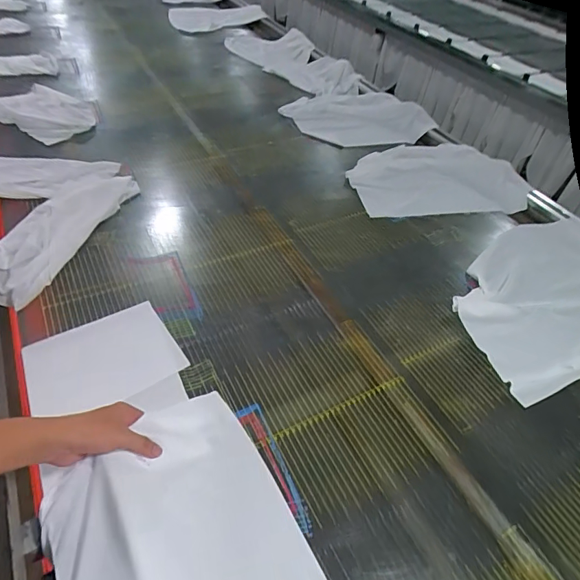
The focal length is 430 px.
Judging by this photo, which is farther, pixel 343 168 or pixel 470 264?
pixel 343 168

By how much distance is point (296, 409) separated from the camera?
2.238ft

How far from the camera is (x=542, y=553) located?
1.855 ft

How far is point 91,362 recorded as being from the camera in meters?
0.712

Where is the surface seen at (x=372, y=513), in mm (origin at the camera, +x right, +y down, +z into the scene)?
(110, 298, 577)

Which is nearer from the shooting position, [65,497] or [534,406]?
[65,497]

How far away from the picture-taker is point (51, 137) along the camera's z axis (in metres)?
1.301

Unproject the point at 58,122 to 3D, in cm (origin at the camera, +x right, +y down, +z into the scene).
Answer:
(-72.3, -52.2, 135.0)

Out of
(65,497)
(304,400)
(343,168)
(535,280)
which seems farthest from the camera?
(343,168)

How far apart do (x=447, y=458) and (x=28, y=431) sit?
55.5 cm

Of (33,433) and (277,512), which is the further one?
(277,512)

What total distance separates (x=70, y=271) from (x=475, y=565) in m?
0.846

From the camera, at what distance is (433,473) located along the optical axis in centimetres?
62.4

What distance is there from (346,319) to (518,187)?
0.696 meters

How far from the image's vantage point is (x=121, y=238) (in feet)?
3.122

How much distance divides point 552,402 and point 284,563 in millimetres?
510

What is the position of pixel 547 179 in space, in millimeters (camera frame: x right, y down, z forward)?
(1135, -487, 1910)

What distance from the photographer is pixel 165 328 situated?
0.769m

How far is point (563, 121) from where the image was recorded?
1832 millimetres

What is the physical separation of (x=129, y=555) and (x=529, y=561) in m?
0.499

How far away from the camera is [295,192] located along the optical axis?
1203 millimetres

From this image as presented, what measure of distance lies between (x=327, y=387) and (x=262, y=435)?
14.0 cm

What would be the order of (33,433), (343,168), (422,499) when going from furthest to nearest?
(343,168) > (422,499) > (33,433)
